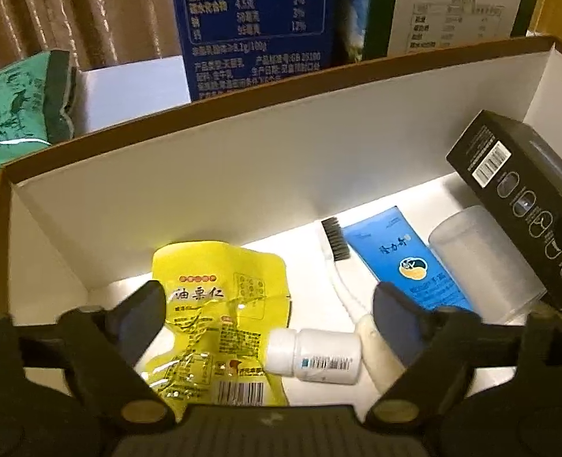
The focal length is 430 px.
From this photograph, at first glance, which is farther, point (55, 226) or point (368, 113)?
point (368, 113)

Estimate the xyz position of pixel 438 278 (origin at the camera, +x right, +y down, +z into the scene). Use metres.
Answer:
(0.094, 0.031, 0.245)

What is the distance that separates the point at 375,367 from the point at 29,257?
18.5 centimetres

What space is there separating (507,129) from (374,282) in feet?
0.418

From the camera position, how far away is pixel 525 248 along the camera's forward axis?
22.3 cm

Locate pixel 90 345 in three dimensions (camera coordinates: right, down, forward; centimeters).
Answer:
(-3.9, 2.5, 8.1)

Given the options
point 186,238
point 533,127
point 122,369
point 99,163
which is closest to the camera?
point 122,369

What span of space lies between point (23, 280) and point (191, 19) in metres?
0.161

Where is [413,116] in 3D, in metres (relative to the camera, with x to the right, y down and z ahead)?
(0.078, -0.064, 0.237)

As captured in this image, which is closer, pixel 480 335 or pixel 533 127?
pixel 480 335

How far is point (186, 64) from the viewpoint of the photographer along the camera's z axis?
0.782 feet

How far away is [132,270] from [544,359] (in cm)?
23.1

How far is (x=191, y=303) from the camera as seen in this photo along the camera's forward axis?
231 millimetres

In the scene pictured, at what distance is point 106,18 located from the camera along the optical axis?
1049 millimetres

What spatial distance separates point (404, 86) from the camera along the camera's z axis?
215 millimetres

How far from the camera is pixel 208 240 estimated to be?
25.6 centimetres

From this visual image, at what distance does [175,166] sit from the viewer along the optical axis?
201 mm

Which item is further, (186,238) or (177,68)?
(177,68)

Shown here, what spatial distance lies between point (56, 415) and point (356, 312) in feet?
0.683

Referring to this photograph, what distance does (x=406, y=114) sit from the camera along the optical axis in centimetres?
23.3

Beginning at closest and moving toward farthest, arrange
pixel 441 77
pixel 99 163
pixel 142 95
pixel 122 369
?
pixel 122 369, pixel 99 163, pixel 441 77, pixel 142 95

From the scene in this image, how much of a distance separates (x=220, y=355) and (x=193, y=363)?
0.015 metres

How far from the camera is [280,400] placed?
0.214 metres
